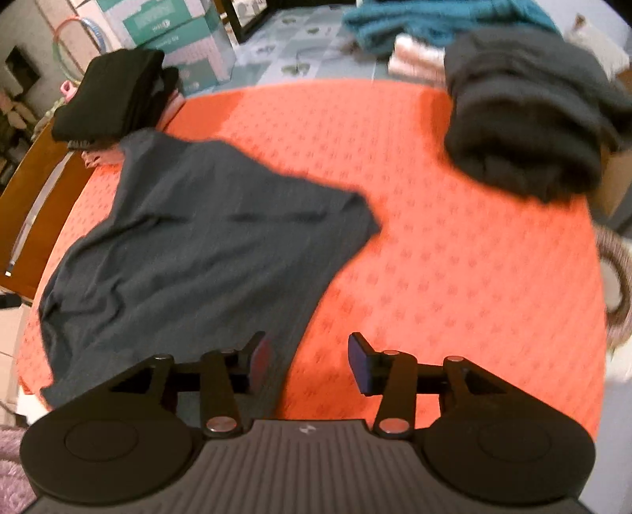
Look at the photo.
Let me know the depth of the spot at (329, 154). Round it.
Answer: 0.32 m
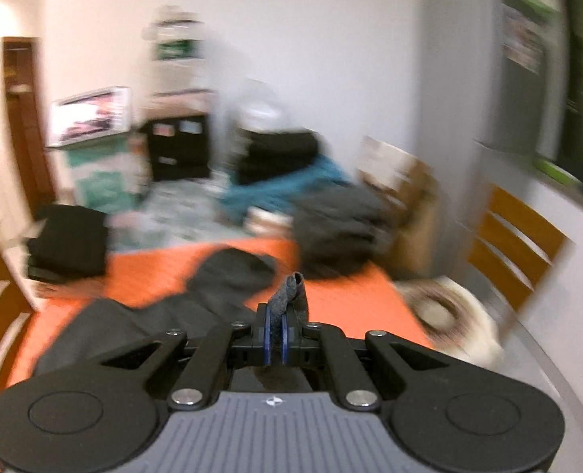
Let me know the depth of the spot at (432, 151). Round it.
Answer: 1.32 m
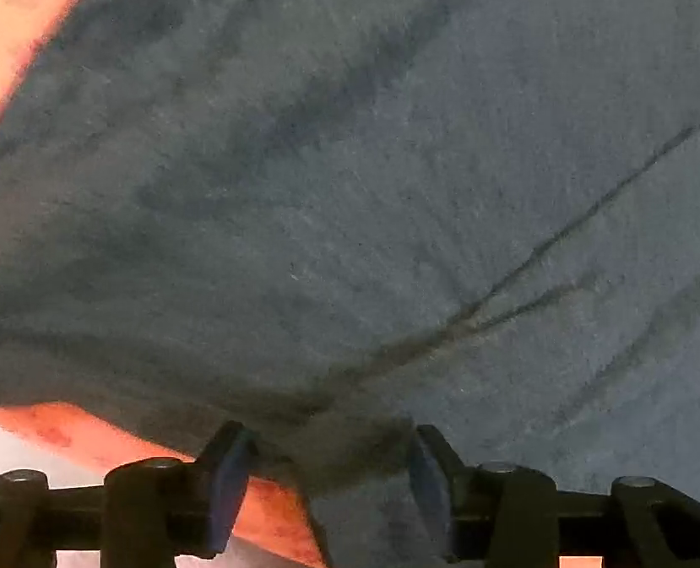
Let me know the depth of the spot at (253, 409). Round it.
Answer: 0.17 m
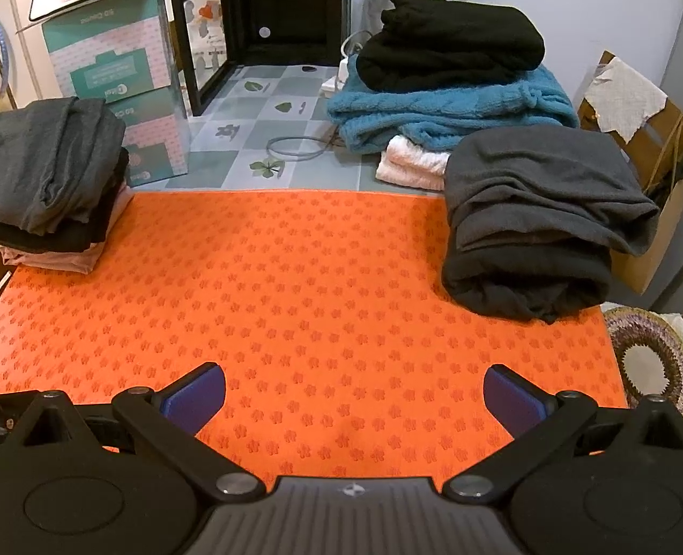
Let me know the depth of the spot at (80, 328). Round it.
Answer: 0.39 m
